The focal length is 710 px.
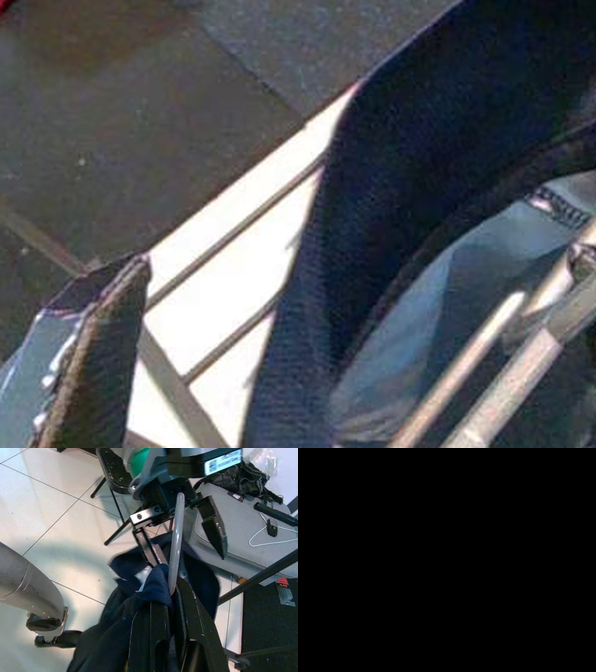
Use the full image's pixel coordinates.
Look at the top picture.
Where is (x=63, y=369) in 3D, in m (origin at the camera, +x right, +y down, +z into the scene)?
(-0.026, 0.016, 0.079)

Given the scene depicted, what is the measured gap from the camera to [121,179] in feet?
3.06

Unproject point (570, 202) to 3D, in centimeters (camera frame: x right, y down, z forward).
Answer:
(4.5, -0.3, 11.5)

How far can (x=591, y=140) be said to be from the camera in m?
0.11

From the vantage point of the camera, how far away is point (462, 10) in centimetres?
10.9

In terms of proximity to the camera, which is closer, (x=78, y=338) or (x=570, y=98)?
(x=78, y=338)

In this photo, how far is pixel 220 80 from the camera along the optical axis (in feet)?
3.15

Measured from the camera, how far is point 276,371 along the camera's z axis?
95 millimetres

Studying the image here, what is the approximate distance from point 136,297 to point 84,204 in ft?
2.85

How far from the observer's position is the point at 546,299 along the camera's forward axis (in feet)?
0.34

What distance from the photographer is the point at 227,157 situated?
0.92 m

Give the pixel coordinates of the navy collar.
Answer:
(441, 150)

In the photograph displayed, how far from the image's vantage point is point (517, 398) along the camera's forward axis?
0.10m

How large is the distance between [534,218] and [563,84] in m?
0.03

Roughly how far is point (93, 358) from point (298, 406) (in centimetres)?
2.5

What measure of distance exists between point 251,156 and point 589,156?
809 millimetres
